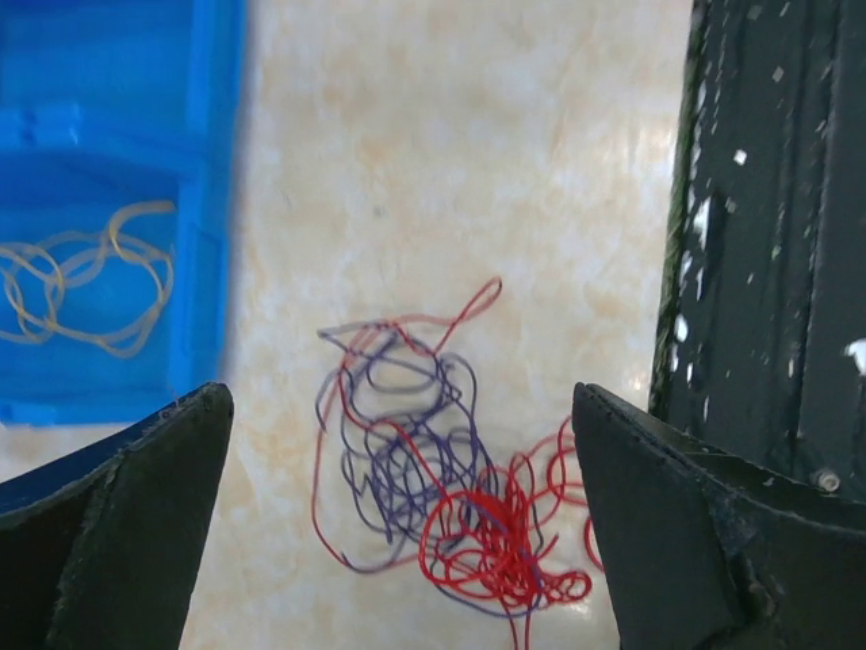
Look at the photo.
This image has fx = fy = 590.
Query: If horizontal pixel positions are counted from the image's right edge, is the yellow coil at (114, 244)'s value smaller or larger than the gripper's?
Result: larger
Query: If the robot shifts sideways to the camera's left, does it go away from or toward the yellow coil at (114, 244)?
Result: toward
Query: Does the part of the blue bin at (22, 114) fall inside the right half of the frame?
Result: no
